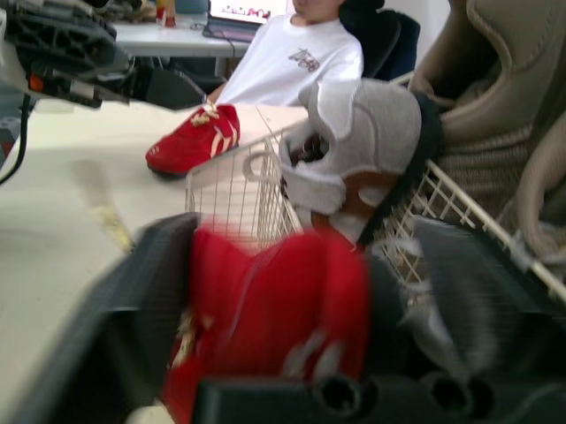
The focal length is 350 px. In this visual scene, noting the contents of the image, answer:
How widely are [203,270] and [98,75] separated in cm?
20.6

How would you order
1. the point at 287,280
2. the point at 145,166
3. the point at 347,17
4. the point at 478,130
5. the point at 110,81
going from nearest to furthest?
the point at 287,280, the point at 478,130, the point at 110,81, the point at 145,166, the point at 347,17

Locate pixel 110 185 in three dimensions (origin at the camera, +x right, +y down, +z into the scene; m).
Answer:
(-0.209, -0.030, 0.412)

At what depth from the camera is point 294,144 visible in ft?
0.676

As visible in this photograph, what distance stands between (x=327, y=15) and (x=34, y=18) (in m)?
0.891

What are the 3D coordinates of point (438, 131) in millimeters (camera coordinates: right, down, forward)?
(79, -41, 175)

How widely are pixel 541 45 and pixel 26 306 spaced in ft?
1.185

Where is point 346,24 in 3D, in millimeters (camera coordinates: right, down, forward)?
(171, -516, 944)

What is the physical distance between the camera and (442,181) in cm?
17.4

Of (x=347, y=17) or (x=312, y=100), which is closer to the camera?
(x=312, y=100)

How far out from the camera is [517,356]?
0.209ft

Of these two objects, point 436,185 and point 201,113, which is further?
point 201,113

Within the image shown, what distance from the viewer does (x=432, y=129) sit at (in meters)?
0.175

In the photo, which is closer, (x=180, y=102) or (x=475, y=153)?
(x=475, y=153)

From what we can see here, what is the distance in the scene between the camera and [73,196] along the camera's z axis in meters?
0.386

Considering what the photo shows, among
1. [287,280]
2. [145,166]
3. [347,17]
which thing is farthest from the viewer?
[347,17]

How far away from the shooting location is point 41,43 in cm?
21.3

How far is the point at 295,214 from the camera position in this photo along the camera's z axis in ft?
0.673

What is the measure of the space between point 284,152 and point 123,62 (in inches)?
4.88

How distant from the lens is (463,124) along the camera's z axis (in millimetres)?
164

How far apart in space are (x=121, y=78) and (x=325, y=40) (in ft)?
2.651

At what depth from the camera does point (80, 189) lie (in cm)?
39.8

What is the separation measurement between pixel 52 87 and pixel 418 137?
23.1cm
